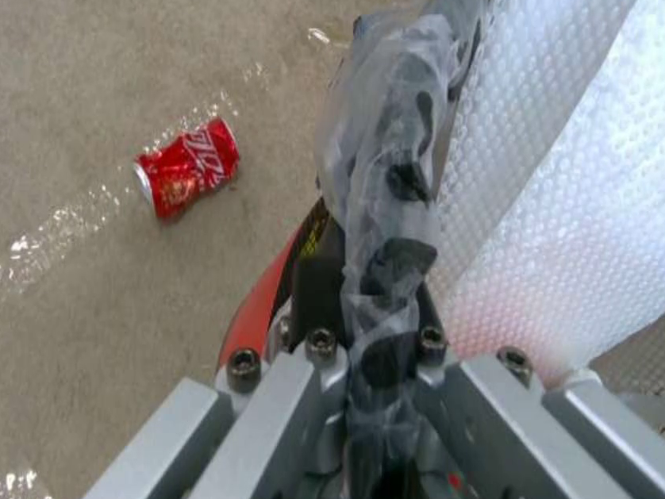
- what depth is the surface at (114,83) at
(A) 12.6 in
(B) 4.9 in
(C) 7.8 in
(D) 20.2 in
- D
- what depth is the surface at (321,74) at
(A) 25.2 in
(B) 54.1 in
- A
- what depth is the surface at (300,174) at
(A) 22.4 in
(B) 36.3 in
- A
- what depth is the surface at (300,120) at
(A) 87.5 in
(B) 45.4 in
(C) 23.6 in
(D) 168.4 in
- C
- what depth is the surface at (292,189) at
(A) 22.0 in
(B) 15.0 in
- A
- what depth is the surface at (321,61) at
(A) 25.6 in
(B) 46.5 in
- A
